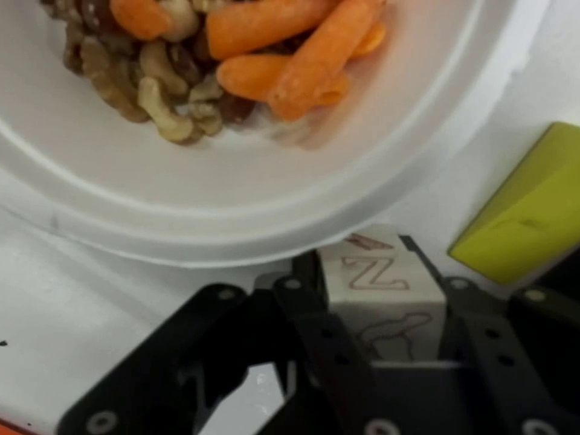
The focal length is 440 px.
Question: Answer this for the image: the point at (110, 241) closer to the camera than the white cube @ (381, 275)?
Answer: Yes

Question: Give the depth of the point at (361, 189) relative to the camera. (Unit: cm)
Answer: Its depth is about 11.0 centimeters.

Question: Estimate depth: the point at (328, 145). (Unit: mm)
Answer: 127 millimeters from the camera.

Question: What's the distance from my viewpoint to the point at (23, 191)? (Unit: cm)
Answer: Estimated at 10.4 centimeters.

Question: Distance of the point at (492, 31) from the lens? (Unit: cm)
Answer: Roughly 9.9 centimeters.

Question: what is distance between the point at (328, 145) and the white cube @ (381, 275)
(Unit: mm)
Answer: ~41 millimeters

